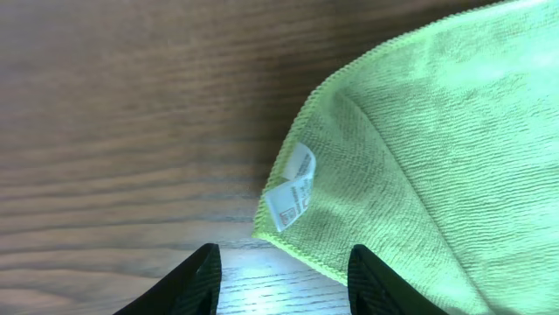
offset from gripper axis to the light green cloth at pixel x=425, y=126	right: 0.077 m; up: 0.021 m
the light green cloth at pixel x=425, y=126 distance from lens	0.150 m
